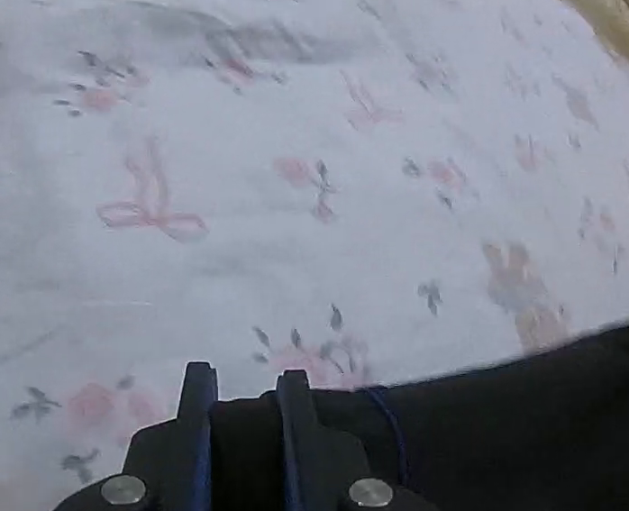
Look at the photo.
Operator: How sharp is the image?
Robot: It is rather soft and slightly blurry.
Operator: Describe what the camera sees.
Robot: A pale sheet printed with pink flowers, bows and dark leaves fills most of the view. Dark gripper fingers reach up from the bottom edge, next to a piece of black fabric that extends to the right.
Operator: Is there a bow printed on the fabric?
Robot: Yes, a pink one.
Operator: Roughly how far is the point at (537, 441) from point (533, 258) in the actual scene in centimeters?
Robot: around 13.4 centimeters
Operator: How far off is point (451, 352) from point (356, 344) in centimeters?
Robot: around 5.1 centimeters
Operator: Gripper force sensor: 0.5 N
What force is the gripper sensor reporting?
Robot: 0.5 N
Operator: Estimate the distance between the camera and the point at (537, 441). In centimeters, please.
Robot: around 21.3 centimeters
